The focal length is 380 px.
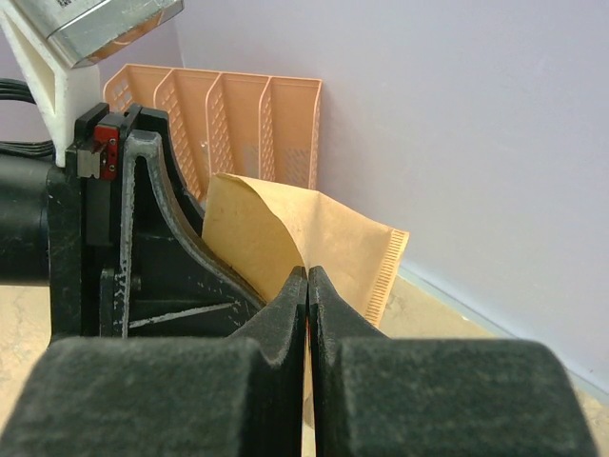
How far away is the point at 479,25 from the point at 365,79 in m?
0.169

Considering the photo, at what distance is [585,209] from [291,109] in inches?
17.28

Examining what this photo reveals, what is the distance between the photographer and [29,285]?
149 millimetres

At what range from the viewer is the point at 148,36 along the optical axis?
726 millimetres

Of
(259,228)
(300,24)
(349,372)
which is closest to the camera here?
(349,372)

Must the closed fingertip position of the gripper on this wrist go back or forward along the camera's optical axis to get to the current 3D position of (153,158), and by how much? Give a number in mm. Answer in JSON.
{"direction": "back", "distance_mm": 19}

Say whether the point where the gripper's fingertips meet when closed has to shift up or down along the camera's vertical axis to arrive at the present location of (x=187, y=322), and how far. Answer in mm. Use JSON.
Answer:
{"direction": "down", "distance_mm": 25}

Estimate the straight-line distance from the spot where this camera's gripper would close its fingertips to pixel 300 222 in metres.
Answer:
0.024

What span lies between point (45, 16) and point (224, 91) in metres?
0.524

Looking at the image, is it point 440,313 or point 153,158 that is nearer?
point 153,158

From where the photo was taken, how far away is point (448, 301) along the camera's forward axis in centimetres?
64.4

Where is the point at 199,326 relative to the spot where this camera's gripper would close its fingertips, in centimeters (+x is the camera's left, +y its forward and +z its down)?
(5.0, 2.3, 2.7)

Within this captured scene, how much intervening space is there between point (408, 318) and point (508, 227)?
0.697 feet

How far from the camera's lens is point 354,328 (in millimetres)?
85

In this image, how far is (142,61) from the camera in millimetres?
739

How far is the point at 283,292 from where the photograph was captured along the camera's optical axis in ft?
0.368

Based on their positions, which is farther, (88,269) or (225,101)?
(225,101)

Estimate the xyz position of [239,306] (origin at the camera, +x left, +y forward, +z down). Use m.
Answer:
(0.034, 0.175, 0.034)

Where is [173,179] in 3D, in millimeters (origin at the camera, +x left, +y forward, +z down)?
(67, 181, -26)

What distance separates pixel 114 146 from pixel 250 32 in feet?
1.953

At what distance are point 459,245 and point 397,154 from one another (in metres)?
0.174

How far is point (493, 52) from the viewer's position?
0.417 meters

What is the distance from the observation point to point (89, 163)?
12.4cm

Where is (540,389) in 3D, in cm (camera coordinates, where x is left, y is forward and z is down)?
(-2.0, 3.2, 1.3)

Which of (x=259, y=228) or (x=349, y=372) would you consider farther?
(x=259, y=228)

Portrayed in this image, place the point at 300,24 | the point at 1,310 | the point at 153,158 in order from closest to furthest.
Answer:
the point at 153,158
the point at 300,24
the point at 1,310

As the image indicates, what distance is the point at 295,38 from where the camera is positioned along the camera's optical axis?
1.915ft
